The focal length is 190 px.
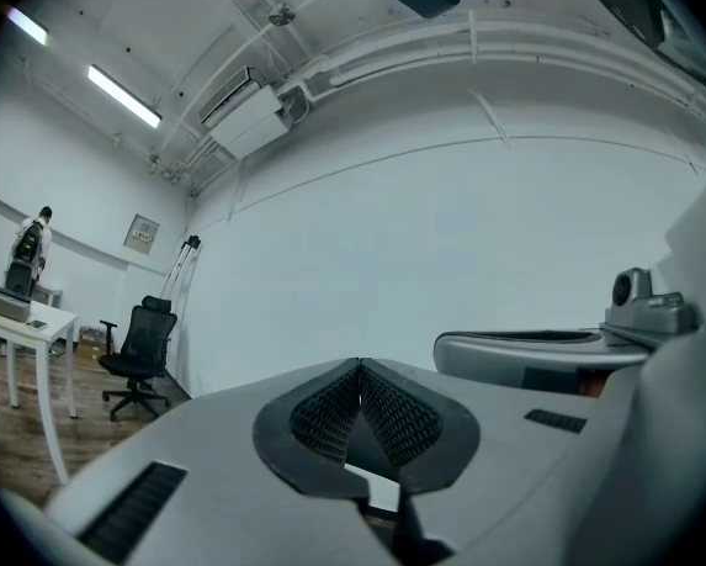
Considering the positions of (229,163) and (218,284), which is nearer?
(218,284)

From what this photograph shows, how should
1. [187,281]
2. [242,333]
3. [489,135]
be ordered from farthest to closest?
1. [187,281]
2. [242,333]
3. [489,135]

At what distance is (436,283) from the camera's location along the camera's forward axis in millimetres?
830

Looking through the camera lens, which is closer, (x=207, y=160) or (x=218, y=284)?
(x=218, y=284)

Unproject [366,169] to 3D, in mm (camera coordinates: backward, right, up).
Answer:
(-1181, 93, 806)

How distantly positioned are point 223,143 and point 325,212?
1.83 m

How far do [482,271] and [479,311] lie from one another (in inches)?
7.16

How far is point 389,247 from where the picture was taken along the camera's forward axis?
3.196ft

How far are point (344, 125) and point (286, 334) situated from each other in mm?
1885

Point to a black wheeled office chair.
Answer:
(136,356)

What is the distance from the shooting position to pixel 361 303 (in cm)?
97.1

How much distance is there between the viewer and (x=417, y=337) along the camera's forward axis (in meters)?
0.81

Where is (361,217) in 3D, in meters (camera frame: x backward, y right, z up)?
(-1.099, 0.052, 0.403)

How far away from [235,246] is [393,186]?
5.164 feet

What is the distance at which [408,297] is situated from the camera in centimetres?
87.4

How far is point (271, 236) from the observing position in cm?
144.3

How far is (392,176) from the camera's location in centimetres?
107.2

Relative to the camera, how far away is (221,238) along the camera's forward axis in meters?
1.88
